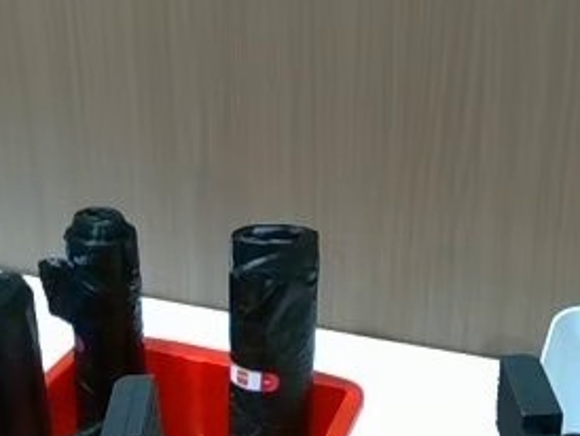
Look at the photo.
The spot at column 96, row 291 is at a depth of 0.455 meters.
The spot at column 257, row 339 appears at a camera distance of 0.432 meters.
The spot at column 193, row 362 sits 0.502 meters from the camera.
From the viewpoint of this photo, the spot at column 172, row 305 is 0.706 meters away.
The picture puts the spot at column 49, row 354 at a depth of 0.649 meters.
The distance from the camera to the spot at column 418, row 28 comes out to 0.547 meters.
